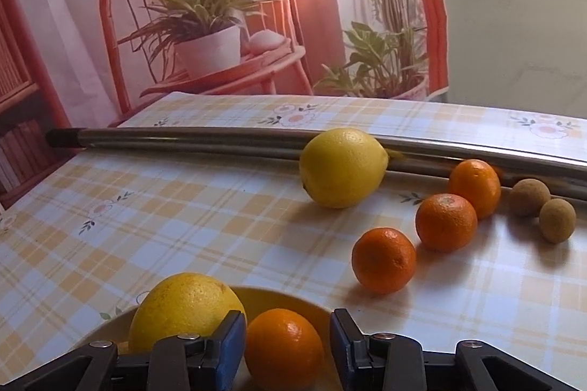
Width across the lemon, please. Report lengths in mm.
Something like 59 mm.
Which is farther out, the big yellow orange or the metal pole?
Probably the metal pole.
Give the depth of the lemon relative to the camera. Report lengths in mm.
That's 257 mm.
